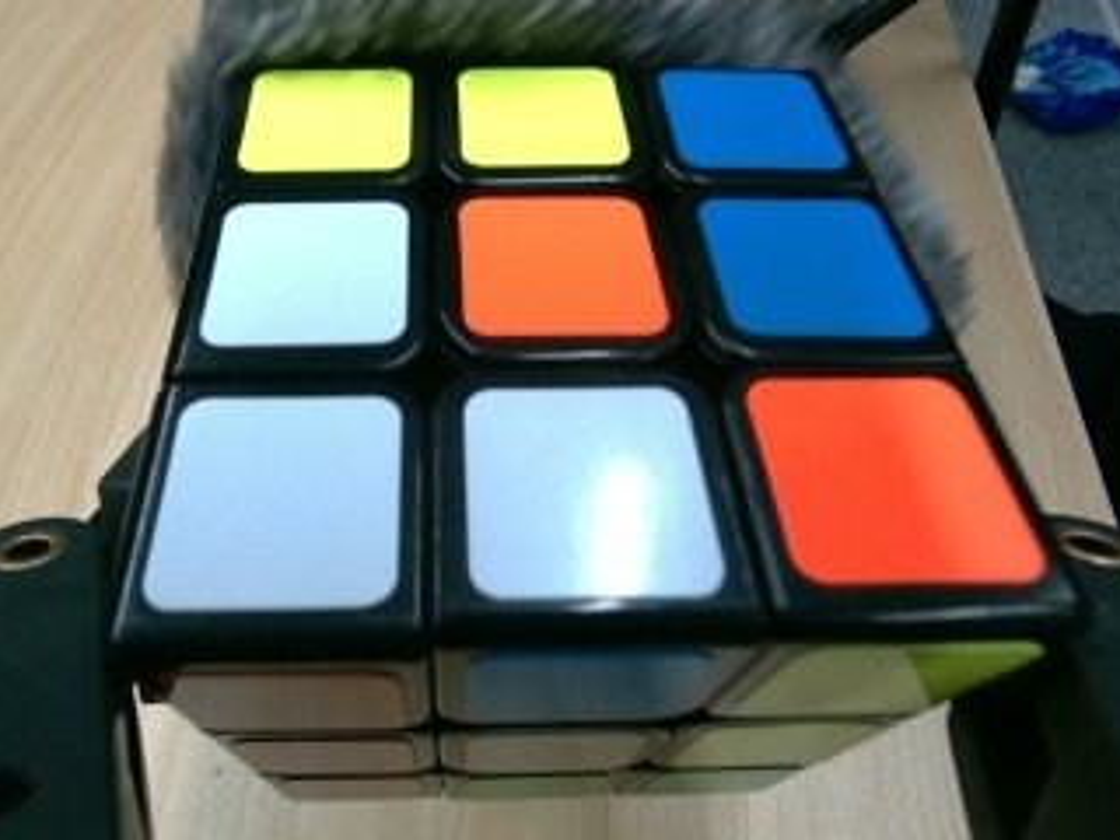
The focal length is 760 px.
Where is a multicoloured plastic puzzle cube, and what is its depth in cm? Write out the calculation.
Position in the image: (589, 330)
Opposite edges: (152, 432), (995, 432)
Span in the image = 995 - 152 = 843 px
Physical span: about 7.3 cm
Distance = focal length * physical span / span in the image = 760 * 7.3 / 843 = 6.6 cm
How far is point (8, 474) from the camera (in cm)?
22.6
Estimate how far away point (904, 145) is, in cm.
24.5
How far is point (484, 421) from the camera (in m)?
0.067
